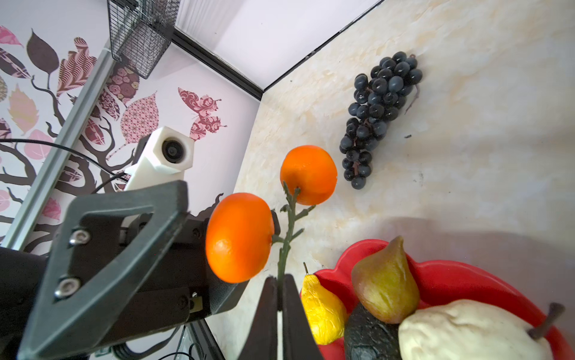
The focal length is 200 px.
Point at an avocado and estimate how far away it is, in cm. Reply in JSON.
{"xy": [370, 336], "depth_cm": 17.6}
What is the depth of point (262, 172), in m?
0.561
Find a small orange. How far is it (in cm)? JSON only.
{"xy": [308, 171], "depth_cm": 14.2}
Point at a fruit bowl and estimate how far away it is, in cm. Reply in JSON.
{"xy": [448, 281], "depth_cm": 15.7}
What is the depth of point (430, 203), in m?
0.220
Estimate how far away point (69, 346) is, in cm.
8.3
